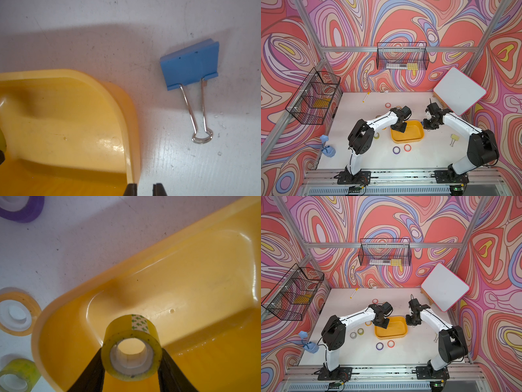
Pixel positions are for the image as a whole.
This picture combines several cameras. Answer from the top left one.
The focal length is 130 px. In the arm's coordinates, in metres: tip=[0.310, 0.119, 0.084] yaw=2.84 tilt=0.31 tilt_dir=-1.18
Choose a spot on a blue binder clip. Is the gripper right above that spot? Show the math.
Blue binder clip: at (190, 65)
Spot straight below the gripper: (162, 145)
Gap right in the image ≈ 0.026 m
Gap up in the image ≈ 0.087 m
Image right, in the arm's axes = (cos(yaw), sin(yaw)) = (cos(2.84), sin(2.84)) = (-0.955, 0.297)
Image up, in the arm's axes = (-sin(yaw), cos(yaw)) = (-0.297, -0.955)
Move = gap right × image right + gap up × image up = 0.026 × (-0.955, 0.297) + 0.087 × (-0.297, -0.955) = (-0.051, -0.075) m
New position = tip + move = (0.310, 0.119) + (-0.051, -0.075) = (0.259, 0.044) m
Length of the move = √((-0.051)² + (-0.075)²) = 0.091 m
Lined up (within 0.02 m)? 0.091 ≥ 0.02, so no
